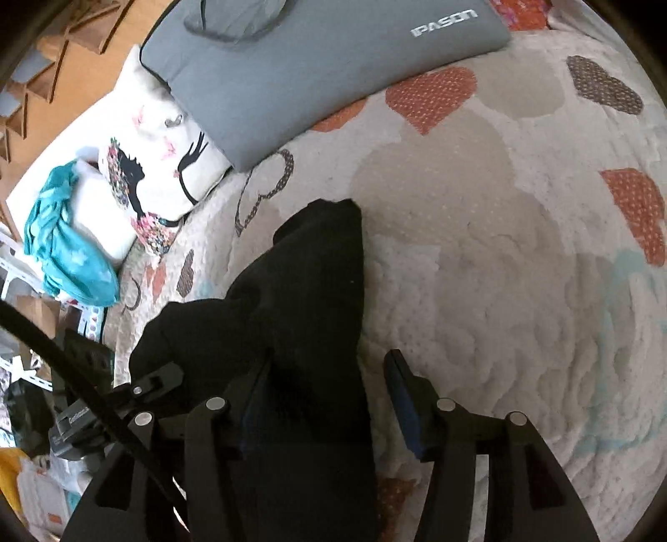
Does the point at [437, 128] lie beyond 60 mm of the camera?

Yes.

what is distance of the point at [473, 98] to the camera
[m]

0.127 m.

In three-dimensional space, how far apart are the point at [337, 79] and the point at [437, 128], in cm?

12.6 cm.

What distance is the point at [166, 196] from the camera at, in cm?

34.5 cm.

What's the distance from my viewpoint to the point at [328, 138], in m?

0.214 m.

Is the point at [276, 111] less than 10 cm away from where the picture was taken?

No.

